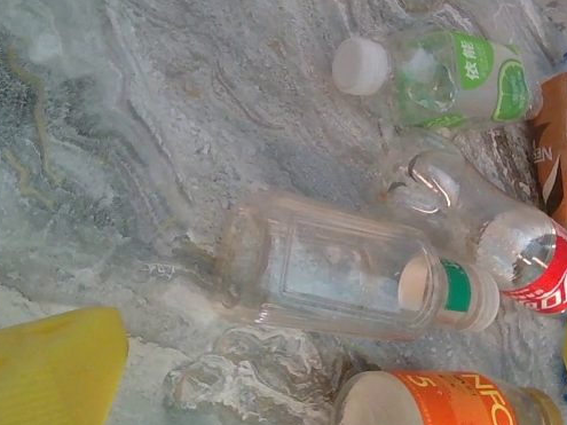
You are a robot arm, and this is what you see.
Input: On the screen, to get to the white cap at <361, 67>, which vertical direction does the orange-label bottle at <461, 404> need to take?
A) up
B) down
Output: A
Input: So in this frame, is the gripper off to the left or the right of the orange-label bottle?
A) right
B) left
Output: B
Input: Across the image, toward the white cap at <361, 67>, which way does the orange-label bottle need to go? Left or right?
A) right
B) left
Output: B
